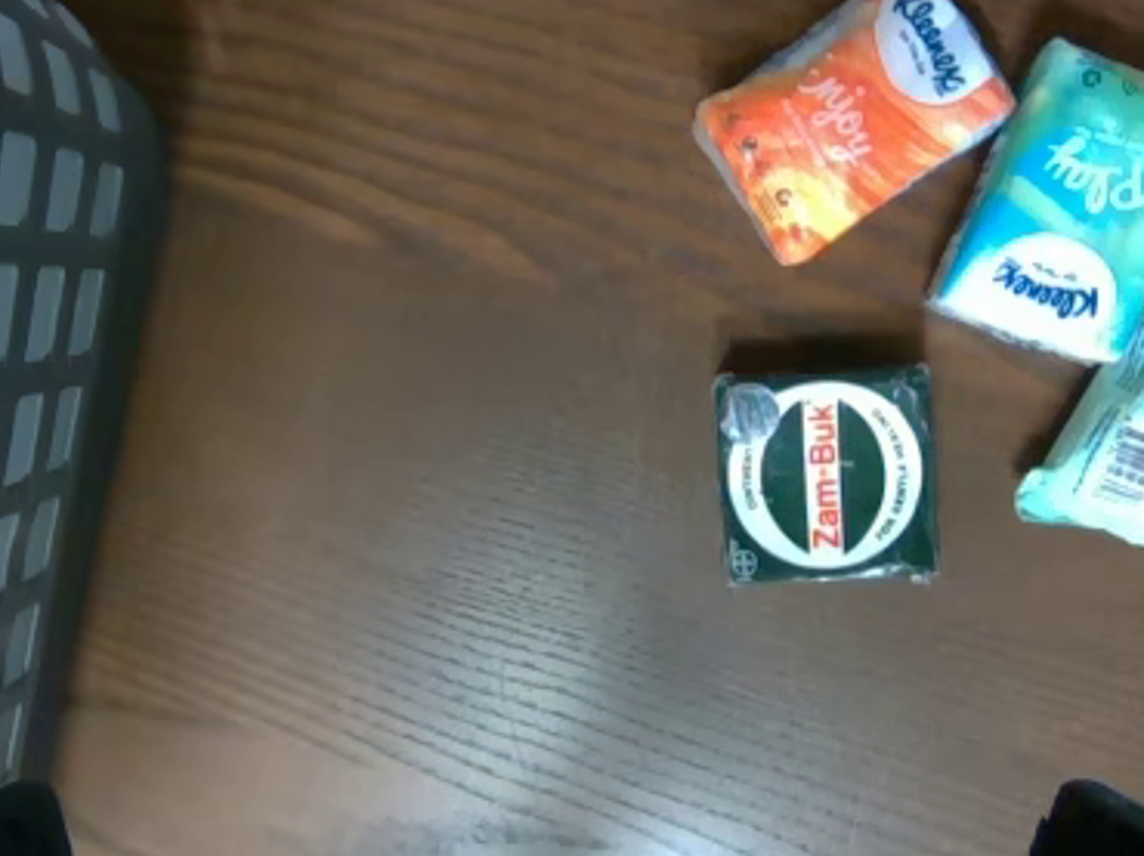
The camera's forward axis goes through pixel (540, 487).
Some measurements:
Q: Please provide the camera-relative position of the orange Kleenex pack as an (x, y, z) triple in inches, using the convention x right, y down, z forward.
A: 3.6, -4.1, 10.6
